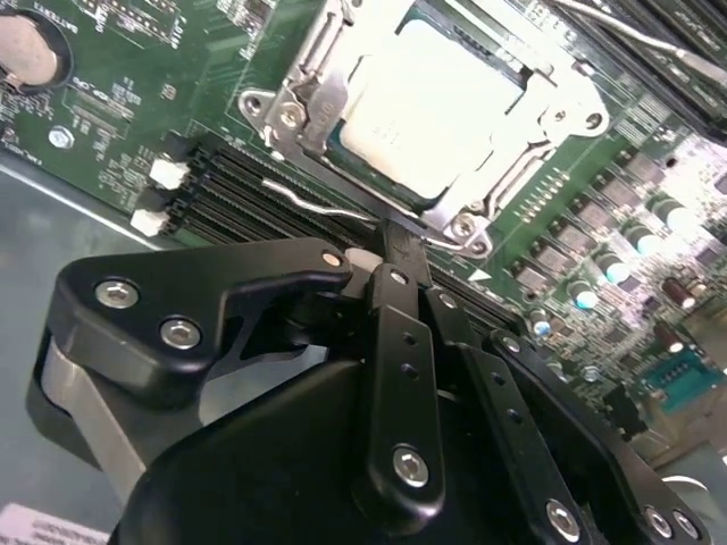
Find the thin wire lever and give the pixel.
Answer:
(297,199)

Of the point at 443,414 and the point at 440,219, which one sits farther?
the point at 440,219

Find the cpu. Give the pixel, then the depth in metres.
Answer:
(424, 105), 0.138 metres

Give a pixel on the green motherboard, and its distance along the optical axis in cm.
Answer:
(103, 102), 15.0 cm

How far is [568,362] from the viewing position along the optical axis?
200mm

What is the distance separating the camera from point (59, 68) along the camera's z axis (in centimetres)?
14.1

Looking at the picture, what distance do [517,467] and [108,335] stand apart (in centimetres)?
6.6

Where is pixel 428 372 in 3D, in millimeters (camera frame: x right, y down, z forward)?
(13, 19, 85)

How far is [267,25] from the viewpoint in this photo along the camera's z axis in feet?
0.444

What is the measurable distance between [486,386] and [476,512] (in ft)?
0.085

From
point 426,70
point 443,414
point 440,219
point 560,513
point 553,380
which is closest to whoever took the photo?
point 560,513

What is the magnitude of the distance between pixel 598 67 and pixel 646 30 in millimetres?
15

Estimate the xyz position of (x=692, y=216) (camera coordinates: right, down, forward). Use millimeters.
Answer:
(112, -18, 151)

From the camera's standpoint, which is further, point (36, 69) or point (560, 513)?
point (36, 69)

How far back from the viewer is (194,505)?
0.053 meters

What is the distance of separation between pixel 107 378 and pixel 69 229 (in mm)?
127

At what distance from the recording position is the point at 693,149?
14.8 centimetres

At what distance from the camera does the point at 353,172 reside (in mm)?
154

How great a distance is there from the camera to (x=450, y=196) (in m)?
0.154

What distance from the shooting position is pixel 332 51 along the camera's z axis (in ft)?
0.435
